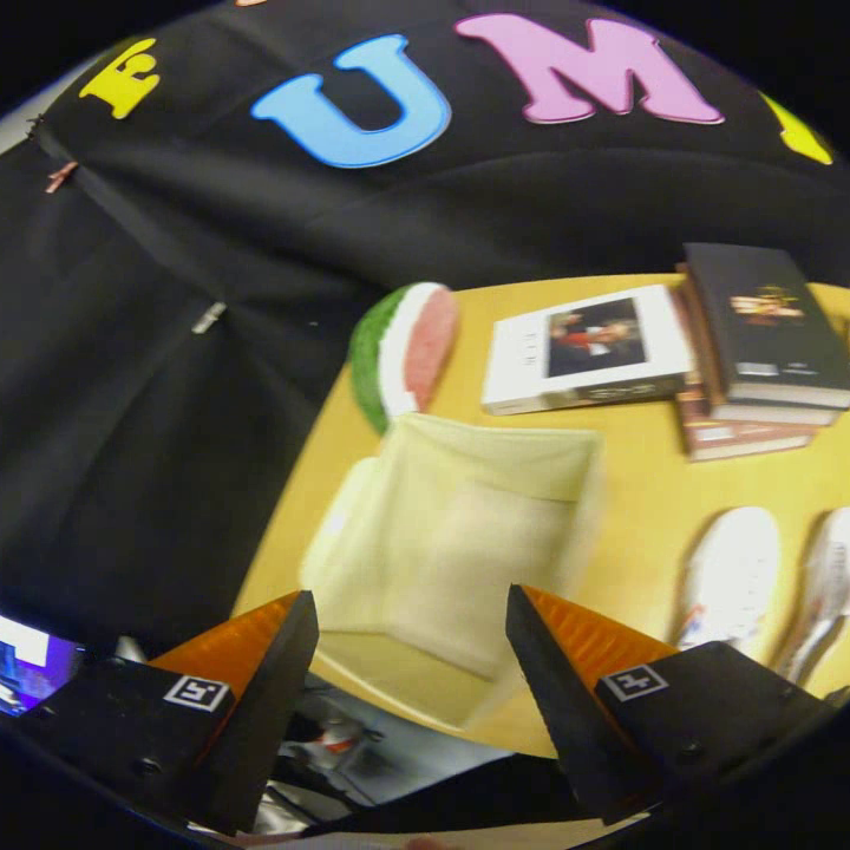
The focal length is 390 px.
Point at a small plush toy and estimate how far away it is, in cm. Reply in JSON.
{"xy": [406, 328], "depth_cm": 54.0}
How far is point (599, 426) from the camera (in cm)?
44.1
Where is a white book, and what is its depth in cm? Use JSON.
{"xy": [595, 350], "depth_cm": 42.9}
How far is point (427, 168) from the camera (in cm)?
54.5
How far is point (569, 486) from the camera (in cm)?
37.0
